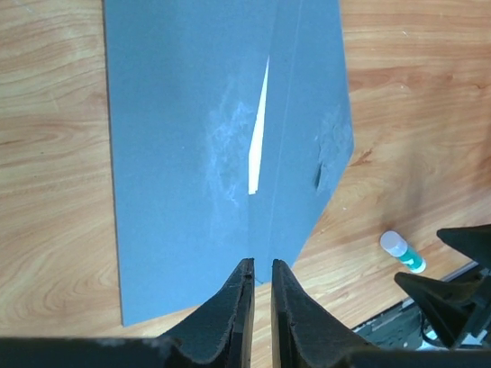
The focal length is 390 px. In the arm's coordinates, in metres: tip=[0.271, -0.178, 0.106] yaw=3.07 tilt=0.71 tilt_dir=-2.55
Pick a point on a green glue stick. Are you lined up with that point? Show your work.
Green glue stick: pixel (395, 245)
Spot straight below the gripper: (164, 182)
Error right in the picture ~ 0.216 m
Error up in the picture ~ -0.108 m
Picture right, in the arm's axes = (cos(yaw), sin(yaw)) = (cos(3.07), sin(3.07)) = (-0.997, 0.072)
Picture up, in the arm's axes = (-sin(yaw), cos(yaw)) = (-0.072, -0.997)
Move = error right * picture right + error up * picture up = 0.216 * (-0.997, 0.072) + (-0.108) * (-0.072, -0.997) = (-0.208, 0.123) m
Target = tip + move = (0.271, -0.178) + (-0.208, 0.123) = (0.063, -0.055) m
Distance to move = sqrt((-0.208)**2 + 0.123**2) = 0.242 m
Lined up (within 0.02 m)? 0.242 >= 0.02, so no
